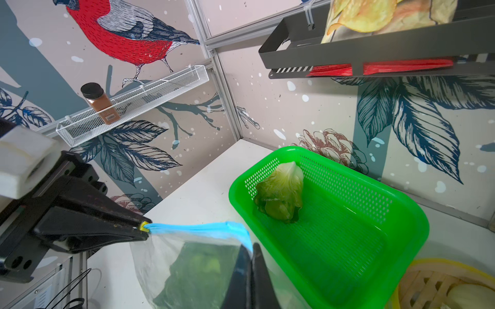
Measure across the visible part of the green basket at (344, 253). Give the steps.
Real span: about 26.7 cm
Edges: (288, 277), (355, 171)
Span in pixels = sqrt((355 - 288)^2 + (277 - 171)^2) = 125 px
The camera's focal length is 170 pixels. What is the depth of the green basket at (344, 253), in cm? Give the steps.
Distance from the camera = focal length * real span / span in pixels = 170 * 26.7 / 125 = 36.3 cm
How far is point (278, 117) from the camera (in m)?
0.691
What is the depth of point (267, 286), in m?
0.065
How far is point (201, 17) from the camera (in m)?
0.653
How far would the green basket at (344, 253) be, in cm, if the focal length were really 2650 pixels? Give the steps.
Distance from the camera = focal length * real span / span in pixels = 2650 * 26.7 / 125 = 566.0 cm
